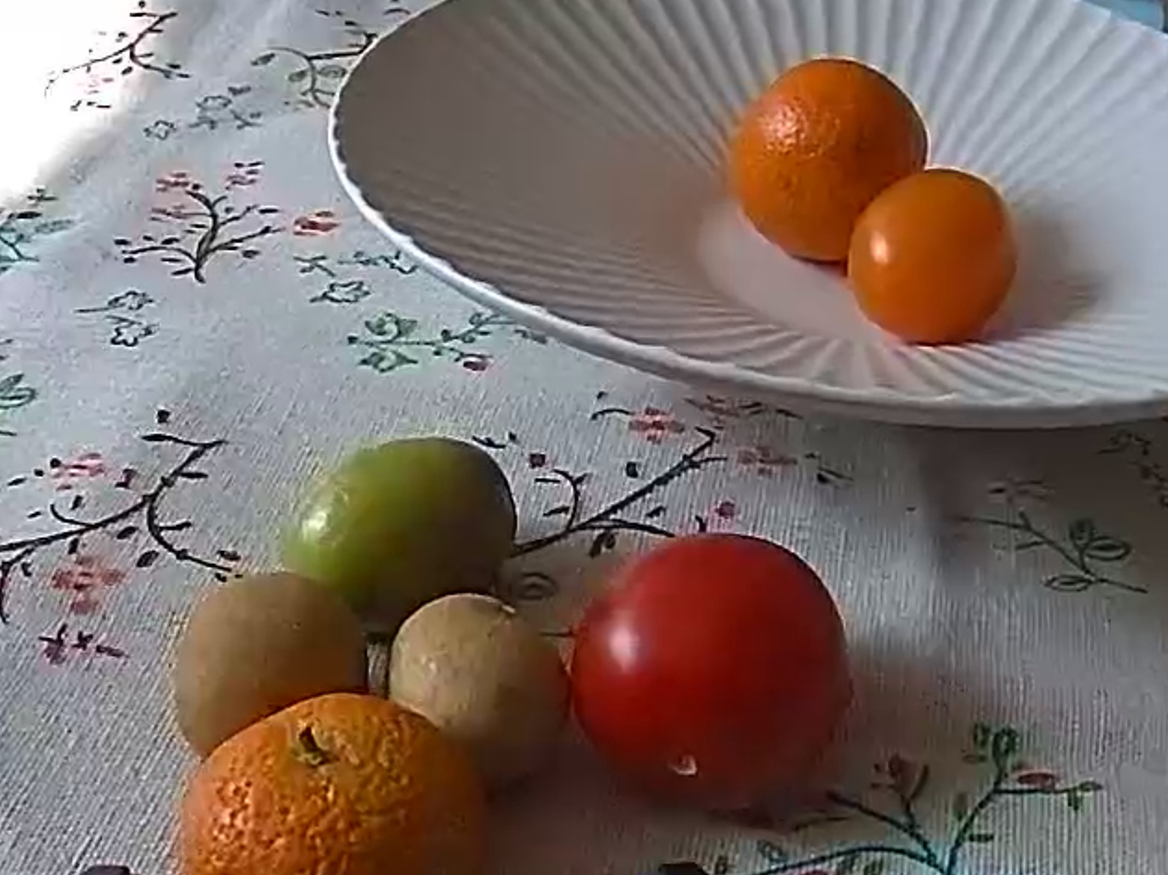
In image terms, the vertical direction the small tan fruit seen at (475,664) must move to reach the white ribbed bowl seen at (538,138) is up.
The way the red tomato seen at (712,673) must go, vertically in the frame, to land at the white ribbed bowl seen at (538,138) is up.
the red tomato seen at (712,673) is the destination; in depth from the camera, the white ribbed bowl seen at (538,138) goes closer
